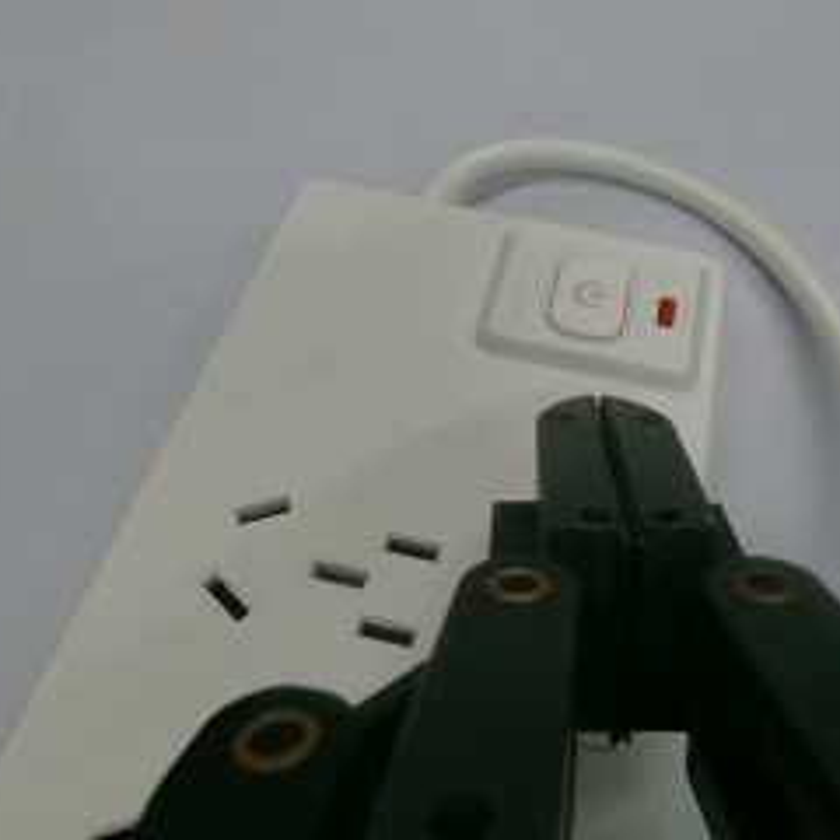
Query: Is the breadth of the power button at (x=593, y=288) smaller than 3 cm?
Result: Yes
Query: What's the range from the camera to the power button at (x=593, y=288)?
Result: About 13.7 cm
